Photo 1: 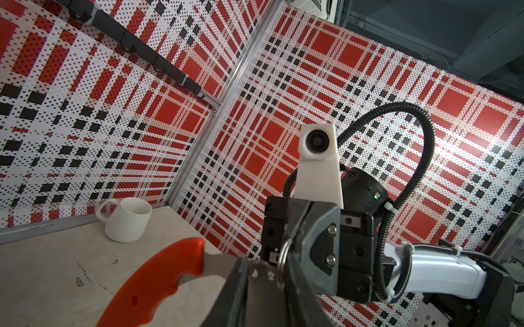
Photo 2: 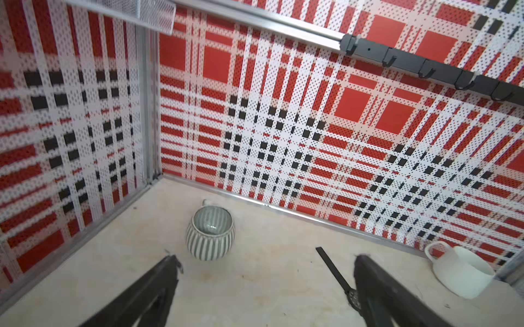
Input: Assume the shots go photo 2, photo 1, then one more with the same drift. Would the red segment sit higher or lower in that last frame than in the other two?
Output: lower
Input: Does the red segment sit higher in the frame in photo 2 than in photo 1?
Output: yes
